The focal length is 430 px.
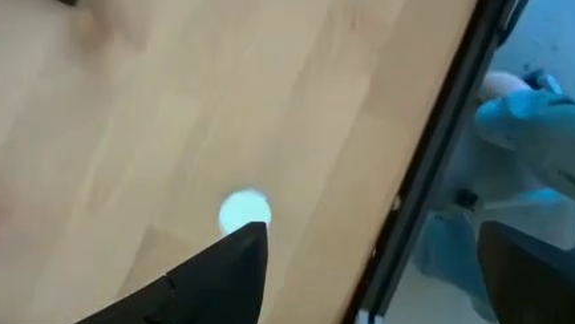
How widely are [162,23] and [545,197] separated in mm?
1188

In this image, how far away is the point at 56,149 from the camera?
27.2cm

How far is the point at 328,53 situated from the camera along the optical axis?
29.3 centimetres

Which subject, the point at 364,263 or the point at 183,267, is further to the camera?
the point at 364,263

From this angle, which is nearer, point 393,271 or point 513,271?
point 513,271

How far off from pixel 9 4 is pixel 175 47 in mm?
95

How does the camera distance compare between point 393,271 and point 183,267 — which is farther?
point 393,271

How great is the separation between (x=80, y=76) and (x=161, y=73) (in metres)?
0.047

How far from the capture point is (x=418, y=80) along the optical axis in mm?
303

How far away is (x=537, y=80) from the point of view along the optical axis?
3.812 ft

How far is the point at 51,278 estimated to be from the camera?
0.273 meters

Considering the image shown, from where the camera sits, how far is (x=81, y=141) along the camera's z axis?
0.898 ft

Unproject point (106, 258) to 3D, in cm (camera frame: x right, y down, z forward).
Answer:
(-11.1, 6.0, 27.7)

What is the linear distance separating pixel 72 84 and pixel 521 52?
125.3 centimetres

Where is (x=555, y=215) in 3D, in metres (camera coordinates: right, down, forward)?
(0.785, 0.158, 1.178)

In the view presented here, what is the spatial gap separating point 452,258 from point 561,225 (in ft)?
1.614

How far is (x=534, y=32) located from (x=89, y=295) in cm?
133.5

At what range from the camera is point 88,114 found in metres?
0.274

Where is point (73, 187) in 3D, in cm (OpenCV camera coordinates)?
(-12.9, 1.6, 27.4)

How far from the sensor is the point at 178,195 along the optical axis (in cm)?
28.2

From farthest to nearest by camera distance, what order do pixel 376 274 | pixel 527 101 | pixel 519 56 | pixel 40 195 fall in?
1. pixel 519 56
2. pixel 527 101
3. pixel 376 274
4. pixel 40 195

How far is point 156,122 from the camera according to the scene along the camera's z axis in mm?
279

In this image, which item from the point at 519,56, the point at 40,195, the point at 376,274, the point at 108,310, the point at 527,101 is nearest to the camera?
the point at 108,310
